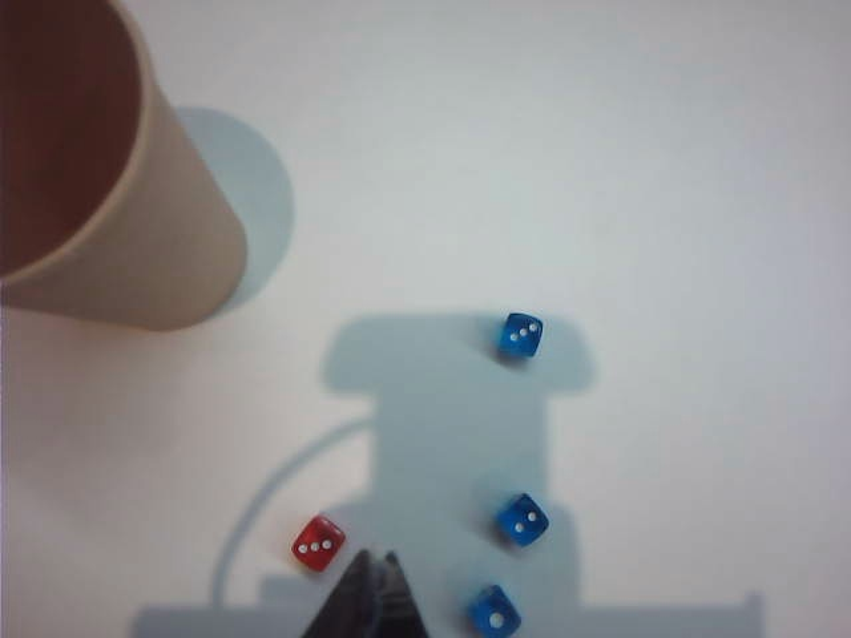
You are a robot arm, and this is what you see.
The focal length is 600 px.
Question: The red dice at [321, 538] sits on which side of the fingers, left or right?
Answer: left

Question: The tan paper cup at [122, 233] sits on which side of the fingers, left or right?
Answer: left

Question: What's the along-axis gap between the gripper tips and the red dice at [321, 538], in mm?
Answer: 59 mm

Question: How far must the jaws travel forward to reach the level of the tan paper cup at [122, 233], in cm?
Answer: 5.1 cm

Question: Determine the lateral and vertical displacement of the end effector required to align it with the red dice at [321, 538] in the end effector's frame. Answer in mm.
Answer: left 26 mm; down 72 mm

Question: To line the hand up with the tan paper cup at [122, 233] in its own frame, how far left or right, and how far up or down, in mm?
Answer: left 56 mm; up 31 mm

